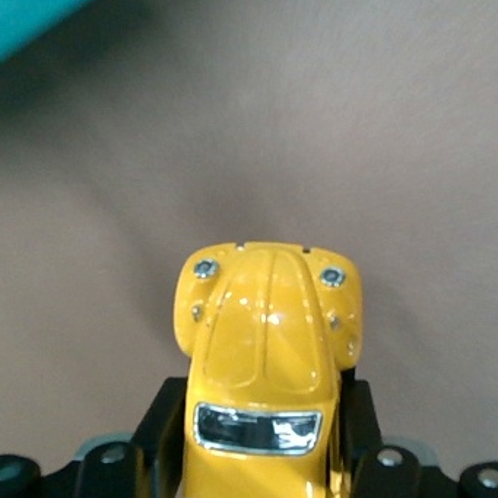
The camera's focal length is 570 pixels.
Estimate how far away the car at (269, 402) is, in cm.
13.1
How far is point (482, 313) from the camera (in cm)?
22.3
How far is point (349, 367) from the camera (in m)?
0.14
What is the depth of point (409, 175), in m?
0.21
